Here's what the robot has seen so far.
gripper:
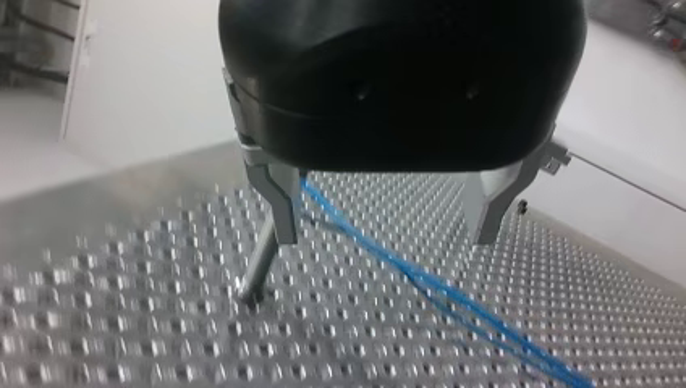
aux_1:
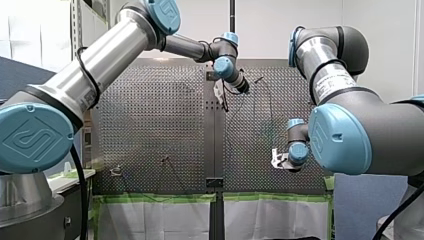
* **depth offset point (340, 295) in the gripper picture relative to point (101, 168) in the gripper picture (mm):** -1265
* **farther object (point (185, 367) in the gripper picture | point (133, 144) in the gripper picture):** point (133, 144) in the gripper picture
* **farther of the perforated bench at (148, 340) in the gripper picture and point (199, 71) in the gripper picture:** point (199, 71) in the gripper picture
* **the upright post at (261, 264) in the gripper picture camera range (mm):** 271
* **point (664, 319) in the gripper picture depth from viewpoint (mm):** 516
